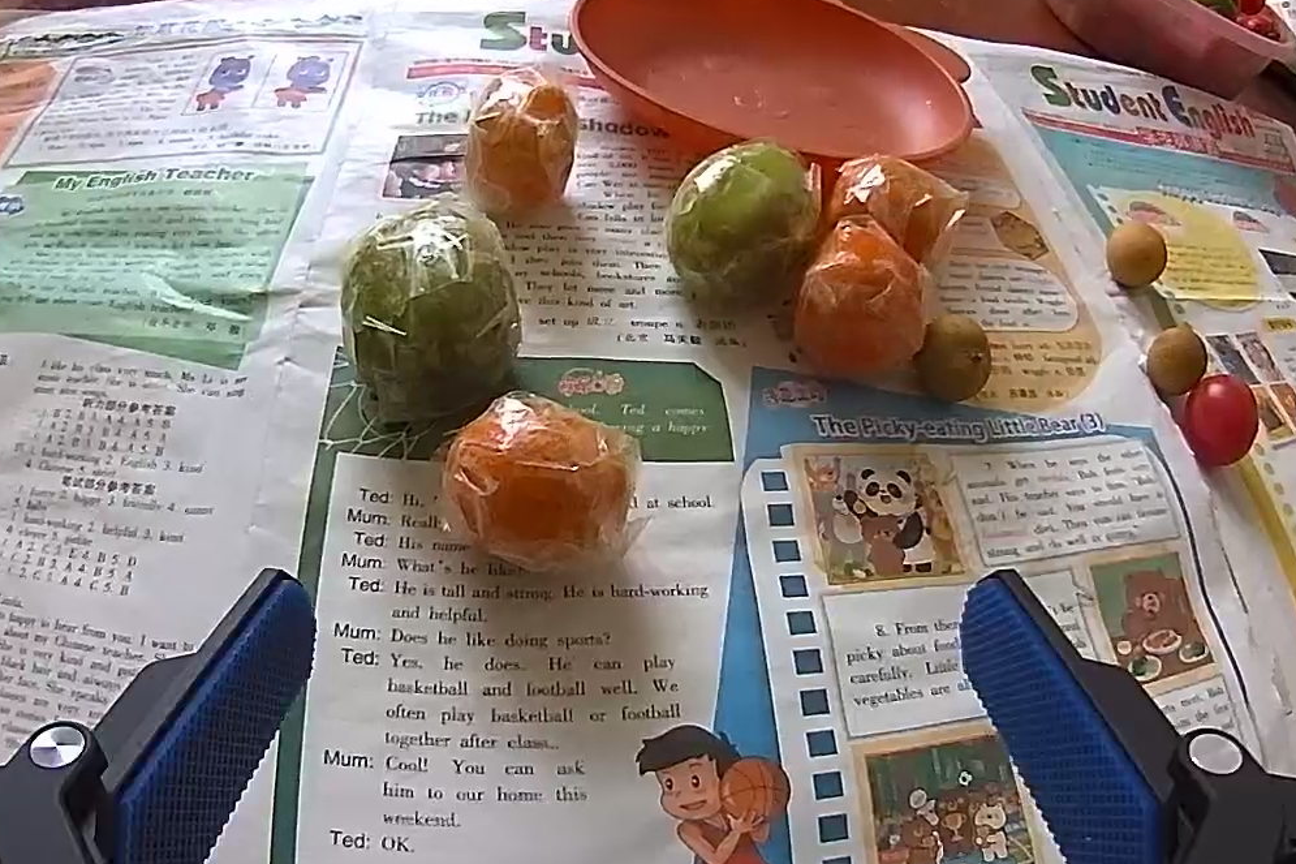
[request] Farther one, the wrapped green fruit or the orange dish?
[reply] the orange dish
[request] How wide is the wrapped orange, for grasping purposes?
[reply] 39 millimeters
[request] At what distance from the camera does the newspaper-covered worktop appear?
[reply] 170 millimeters
